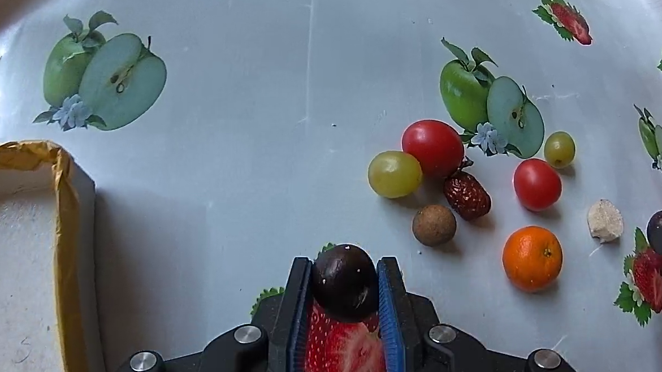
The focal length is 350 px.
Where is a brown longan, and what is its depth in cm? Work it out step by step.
Position in the image: (435, 224)
Edge pixels: (414, 235), (454, 215)
Size in pixels = √((454 − 414)² + (235 − 215)²) = 45 px
Physical size ≈ 2.2 cm
Depth = focal length × physical size ÷ size in pixels = 350 × 2.2 ÷ 45 = 17.1 cm
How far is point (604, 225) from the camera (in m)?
0.18
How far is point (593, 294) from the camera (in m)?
0.18
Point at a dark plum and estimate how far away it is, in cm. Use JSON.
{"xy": [345, 285], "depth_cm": 10.6}
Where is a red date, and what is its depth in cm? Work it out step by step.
Position in the image: (467, 195)
Edge pixels: (454, 171), (478, 218)
Size in pixels = √((478 − 454)² + (218 − 171)²) = 53 px
Physical size ≈ 2.8 cm
Depth = focal length × physical size ÷ size in pixels = 350 × 2.8 ÷ 53 = 18.5 cm
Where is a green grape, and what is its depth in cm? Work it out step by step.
Position in the image: (395, 173)
Edge pixels: (368, 181), (420, 168)
Size in pixels = √((420 − 368)² + (181 − 168)²) = 54 px
Physical size ≈ 2.6 cm
Depth = focal length × physical size ÷ size in pixels = 350 × 2.6 ÷ 54 = 16.9 cm
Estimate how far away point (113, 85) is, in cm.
16.0
